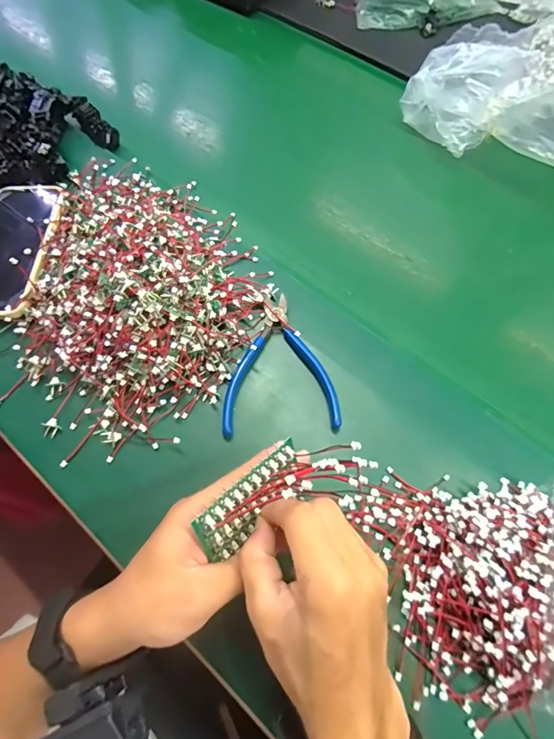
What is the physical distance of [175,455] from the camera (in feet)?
1.152

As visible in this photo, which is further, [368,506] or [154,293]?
[154,293]

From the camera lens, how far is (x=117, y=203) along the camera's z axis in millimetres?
422

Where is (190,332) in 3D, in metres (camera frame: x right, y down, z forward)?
(-0.076, -0.032, 0.359)

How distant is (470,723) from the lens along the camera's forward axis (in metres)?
0.273

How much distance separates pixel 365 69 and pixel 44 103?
0.516 m

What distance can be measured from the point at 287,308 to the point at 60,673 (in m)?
0.318

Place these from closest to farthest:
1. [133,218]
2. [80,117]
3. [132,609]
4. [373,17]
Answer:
[132,609], [133,218], [80,117], [373,17]

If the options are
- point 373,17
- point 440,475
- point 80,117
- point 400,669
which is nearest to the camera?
point 400,669

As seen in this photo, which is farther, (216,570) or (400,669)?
(400,669)

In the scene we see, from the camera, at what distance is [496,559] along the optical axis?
0.920 feet

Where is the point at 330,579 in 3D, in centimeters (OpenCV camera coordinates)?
(2.6, 10.3, 20.1)

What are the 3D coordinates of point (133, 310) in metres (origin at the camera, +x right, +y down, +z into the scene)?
(-0.127, -0.052, 0.360)

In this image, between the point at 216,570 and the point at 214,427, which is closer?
the point at 216,570

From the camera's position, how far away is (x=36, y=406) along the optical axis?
365 millimetres

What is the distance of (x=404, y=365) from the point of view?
38.0 cm

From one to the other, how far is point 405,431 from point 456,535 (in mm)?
92

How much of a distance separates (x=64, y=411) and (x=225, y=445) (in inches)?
5.84

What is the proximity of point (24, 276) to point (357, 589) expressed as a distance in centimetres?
40.7

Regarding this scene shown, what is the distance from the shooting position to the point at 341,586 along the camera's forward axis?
0.199 metres

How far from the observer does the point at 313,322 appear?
1.273ft

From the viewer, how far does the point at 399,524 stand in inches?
12.56

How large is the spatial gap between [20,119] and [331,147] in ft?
1.778
